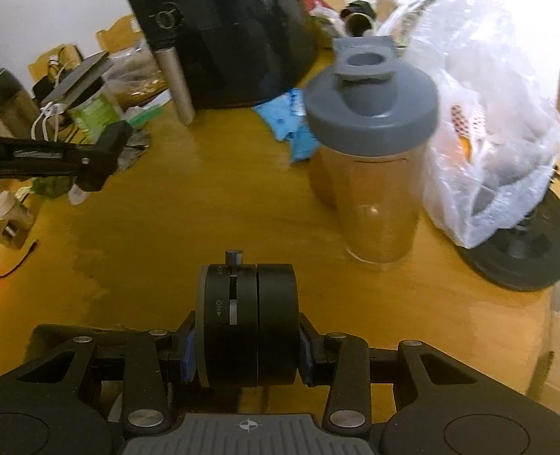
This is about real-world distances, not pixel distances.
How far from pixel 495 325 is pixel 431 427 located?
0.262 metres

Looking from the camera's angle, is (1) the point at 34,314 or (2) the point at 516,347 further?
(1) the point at 34,314

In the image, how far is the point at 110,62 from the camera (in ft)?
1.889

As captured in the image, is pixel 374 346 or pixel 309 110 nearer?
pixel 309 110

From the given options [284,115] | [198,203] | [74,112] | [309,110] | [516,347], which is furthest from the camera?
[74,112]

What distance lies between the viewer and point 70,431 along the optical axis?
0.044 meters

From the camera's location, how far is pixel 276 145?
466 mm

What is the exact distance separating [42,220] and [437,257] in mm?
614

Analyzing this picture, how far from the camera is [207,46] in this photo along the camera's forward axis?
1.512ft

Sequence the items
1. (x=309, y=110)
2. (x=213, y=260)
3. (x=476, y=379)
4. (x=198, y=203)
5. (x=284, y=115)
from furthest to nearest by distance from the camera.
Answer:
(x=284, y=115)
(x=198, y=203)
(x=213, y=260)
(x=309, y=110)
(x=476, y=379)

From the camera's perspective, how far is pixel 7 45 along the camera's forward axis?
43.96 inches

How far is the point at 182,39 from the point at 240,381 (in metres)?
0.497

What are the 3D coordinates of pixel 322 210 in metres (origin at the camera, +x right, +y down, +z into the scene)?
(0.047, -0.018, 0.375)

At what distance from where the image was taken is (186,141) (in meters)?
0.531

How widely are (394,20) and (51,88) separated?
83.1cm

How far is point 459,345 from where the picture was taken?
252mm

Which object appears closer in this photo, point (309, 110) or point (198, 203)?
point (309, 110)

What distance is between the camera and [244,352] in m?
0.111

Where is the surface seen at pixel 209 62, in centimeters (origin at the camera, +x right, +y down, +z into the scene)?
(-10.5, -25.8, 48.5)

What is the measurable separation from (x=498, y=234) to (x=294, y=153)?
0.259 m

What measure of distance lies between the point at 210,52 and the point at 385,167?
38.7 centimetres

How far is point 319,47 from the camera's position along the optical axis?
0.616m

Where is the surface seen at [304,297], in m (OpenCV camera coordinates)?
(0.024, 0.065, 0.317)
